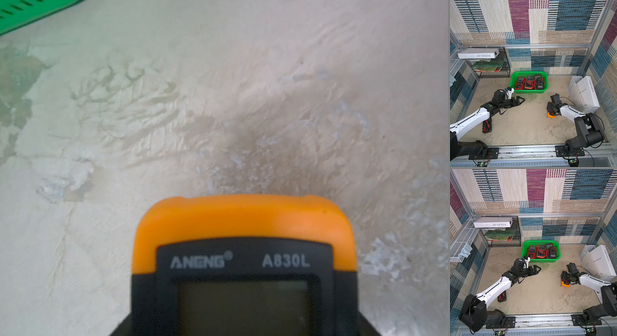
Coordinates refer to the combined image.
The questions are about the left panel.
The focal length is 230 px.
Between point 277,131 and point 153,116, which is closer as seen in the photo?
point 277,131

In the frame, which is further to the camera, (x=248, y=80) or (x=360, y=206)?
(x=248, y=80)

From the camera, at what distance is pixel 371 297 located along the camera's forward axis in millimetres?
104

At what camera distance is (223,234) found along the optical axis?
2.56 inches

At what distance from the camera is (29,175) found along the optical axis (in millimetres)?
171

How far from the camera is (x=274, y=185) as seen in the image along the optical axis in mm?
121

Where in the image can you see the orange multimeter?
(246, 221)

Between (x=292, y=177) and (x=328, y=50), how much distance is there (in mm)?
62

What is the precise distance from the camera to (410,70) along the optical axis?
0.105m

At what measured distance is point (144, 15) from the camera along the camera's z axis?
15.1 centimetres

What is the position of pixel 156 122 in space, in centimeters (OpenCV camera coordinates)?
(-3.9, -2.5, 14.4)

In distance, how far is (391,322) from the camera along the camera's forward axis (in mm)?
101

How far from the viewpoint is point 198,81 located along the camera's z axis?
0.138 m

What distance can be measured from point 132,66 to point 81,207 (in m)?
0.088

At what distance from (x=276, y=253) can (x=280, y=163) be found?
0.065 meters

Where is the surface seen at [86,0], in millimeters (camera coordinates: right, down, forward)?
(-89, -102, 166)

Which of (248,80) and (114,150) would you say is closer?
(248,80)

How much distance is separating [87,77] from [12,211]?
10.1 centimetres
